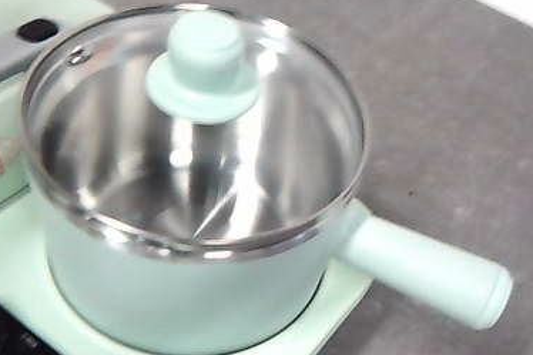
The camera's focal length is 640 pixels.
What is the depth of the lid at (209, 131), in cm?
28.8
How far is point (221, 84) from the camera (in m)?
0.269
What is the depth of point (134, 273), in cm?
26.5
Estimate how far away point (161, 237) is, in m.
0.251
